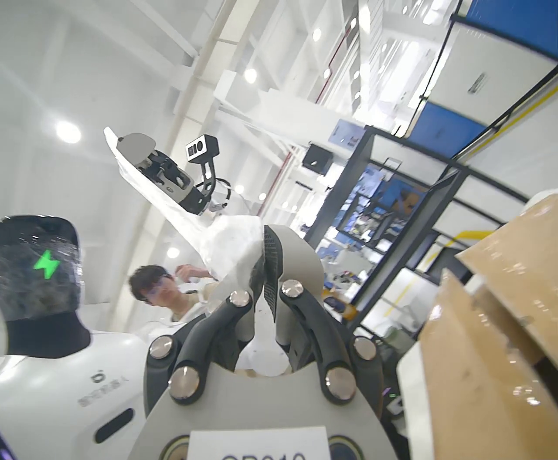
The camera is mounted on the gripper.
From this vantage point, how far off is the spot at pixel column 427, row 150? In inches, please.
28.5 inches.
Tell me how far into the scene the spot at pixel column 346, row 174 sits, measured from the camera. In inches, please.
32.1 inches.
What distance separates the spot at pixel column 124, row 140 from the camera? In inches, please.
12.4 inches.
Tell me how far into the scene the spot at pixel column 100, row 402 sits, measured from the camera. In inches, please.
12.4 inches.
